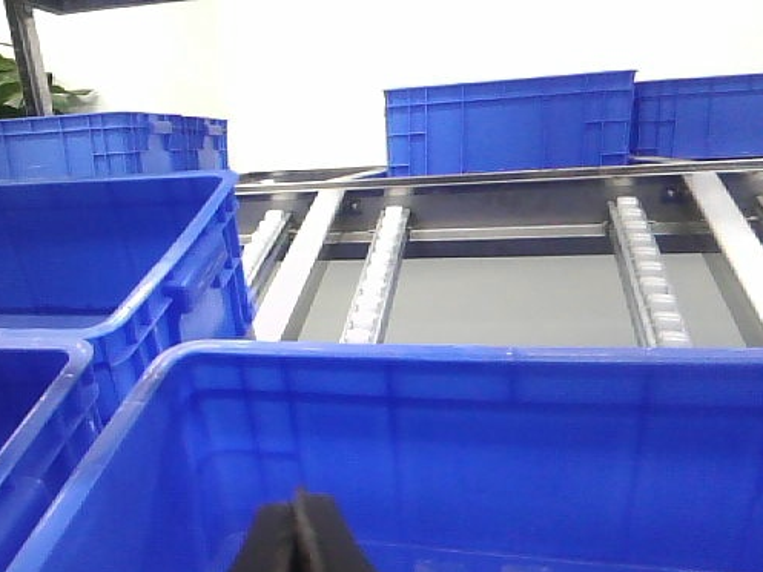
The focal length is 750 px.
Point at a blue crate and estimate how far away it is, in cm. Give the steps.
Position in the image: (550, 121)
Edges: (387, 130), (630, 117)
Apparent size = sqrt((630 - 387)**2 + (130 - 117)**2) = 243 px
Real size ~ 42.4 cm
Depth = focal length * real size / apparent size = 750 * 42.4 / 243 = 130.9 cm
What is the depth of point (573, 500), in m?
0.468
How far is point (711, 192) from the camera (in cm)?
95.9
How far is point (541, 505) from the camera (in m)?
0.475
